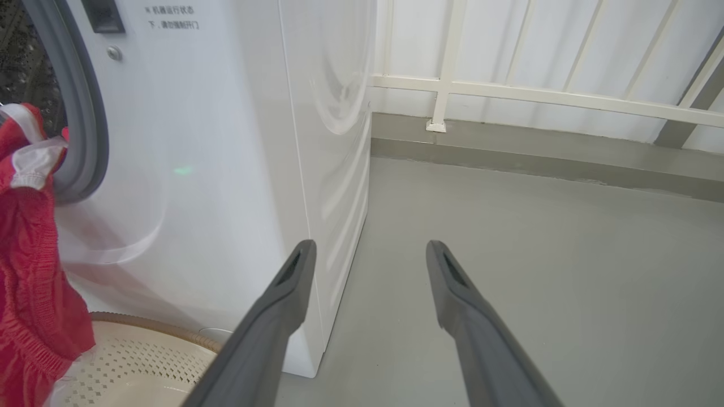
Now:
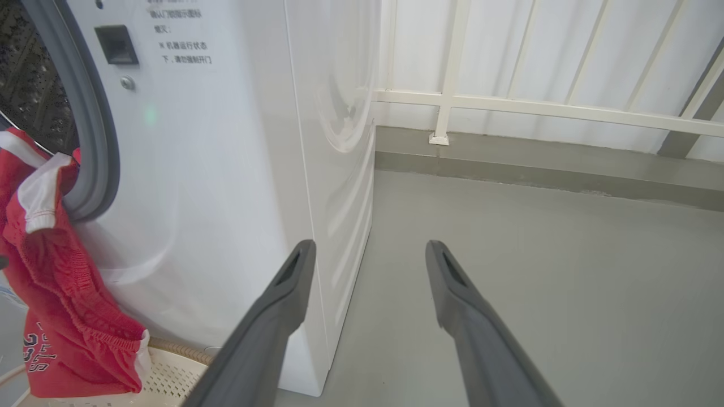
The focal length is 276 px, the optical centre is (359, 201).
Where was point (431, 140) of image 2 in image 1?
[428, 127]
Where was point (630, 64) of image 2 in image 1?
[630, 51]
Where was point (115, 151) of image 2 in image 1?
[103, 127]
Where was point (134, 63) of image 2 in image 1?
[121, 31]
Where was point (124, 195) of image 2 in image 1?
[114, 174]
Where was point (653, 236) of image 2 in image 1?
[646, 225]
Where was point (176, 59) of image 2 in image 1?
[163, 24]
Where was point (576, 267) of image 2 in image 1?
[569, 254]
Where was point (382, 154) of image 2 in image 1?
[378, 140]
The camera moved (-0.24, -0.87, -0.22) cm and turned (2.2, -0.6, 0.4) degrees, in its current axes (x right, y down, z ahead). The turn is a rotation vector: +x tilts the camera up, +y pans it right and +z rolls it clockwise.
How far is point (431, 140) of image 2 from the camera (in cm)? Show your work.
In image 1: (428, 127)
Lens distortion: small
With the camera's turn undone = (428, 127) rotated by (-2.2, 0.6, -0.4) degrees = (430, 138)
Parallax in y = 138 - 140 = -2 px, too small to triangulate
Depth ≈ 94.2 cm
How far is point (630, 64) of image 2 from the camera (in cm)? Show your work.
In image 1: (630, 51)
Lens distortion: too large to triangulate
Depth ≈ 78.6 cm
